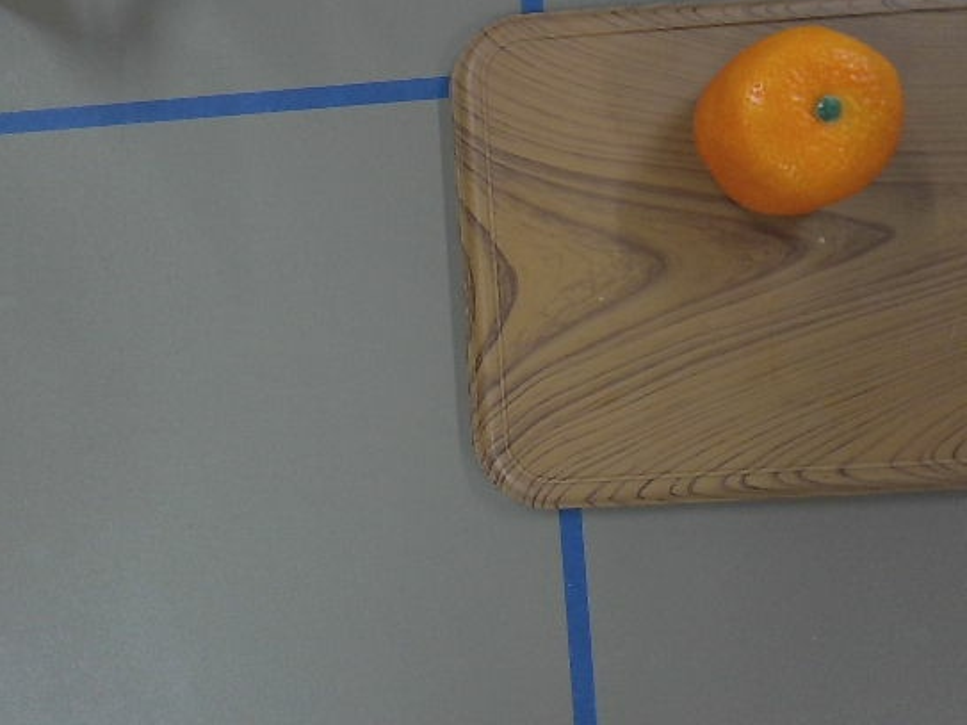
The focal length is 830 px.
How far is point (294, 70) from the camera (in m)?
0.378
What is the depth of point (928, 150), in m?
0.351
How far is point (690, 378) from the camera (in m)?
0.351
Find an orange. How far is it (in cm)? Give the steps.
Pixel: (798, 116)
Opposite edges: (761, 39), (842, 200)
Size in pixels = √((842 - 761)² + (200 - 39)²) = 180 px
Real size ≈ 6.8 cm
Distance from the camera = focal length × real size / size in pixels = 830 × 6.8 / 180 = 31.4 cm
